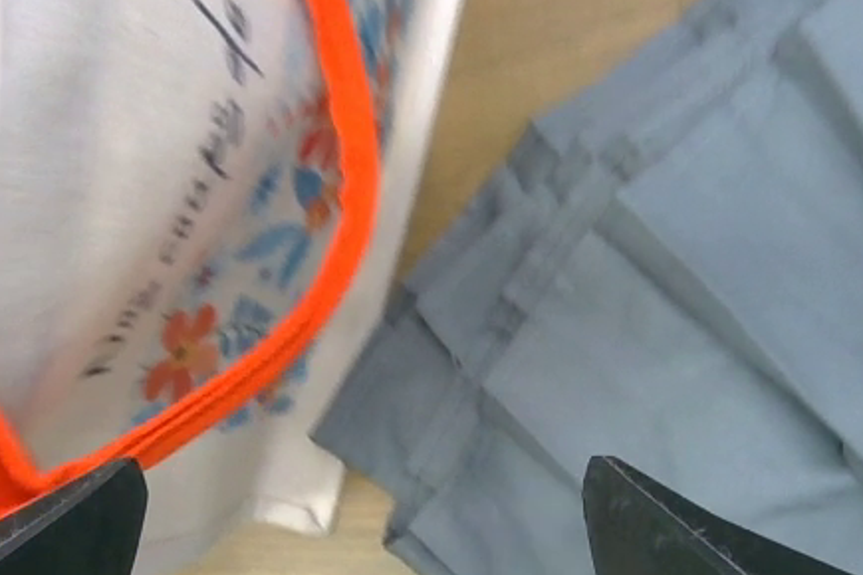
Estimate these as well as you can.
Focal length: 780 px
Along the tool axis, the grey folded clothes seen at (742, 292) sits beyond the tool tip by 112 millimetres.
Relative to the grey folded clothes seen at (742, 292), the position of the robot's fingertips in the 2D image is lower.
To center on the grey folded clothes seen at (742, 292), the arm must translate right.
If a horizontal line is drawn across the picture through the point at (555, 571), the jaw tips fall above it.
